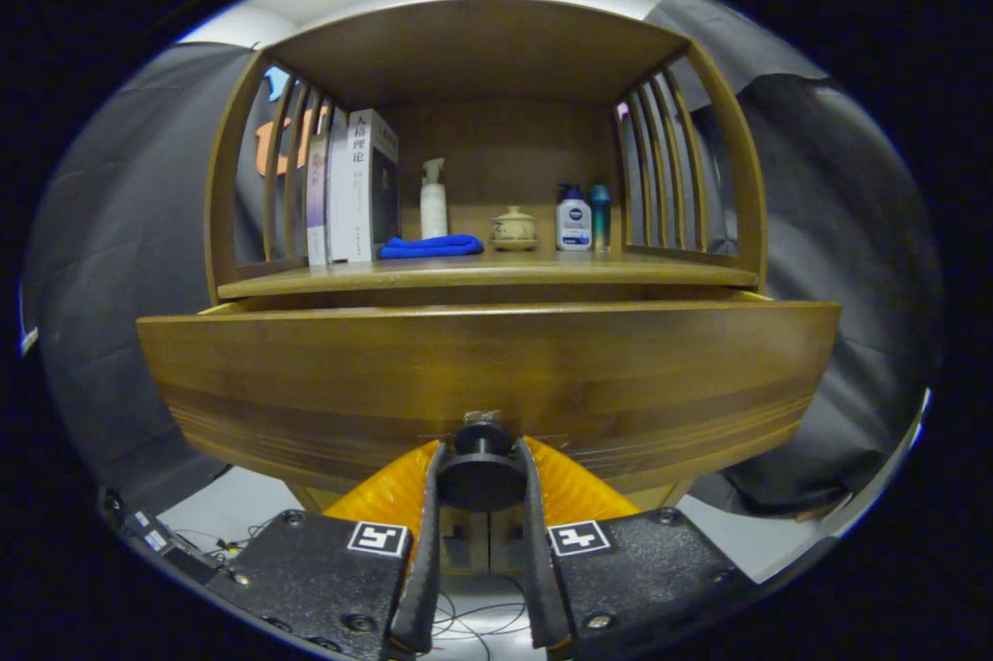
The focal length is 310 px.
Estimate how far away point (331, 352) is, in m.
0.12
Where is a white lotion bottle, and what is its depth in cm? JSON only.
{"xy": [432, 191], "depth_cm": 47.8}
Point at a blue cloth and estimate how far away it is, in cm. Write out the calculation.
Position in the image: (462, 244)
Opposite edges: (380, 248), (481, 243)
Size in pixels = √((481 - 380)² + (248 - 243)²) = 101 px
Physical size ≈ 14.0 cm
Depth = focal length · physical size / size in pixels = 310 · 14.0 / 101 = 43.0 cm
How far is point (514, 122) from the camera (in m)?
0.47
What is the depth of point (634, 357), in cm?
12.6
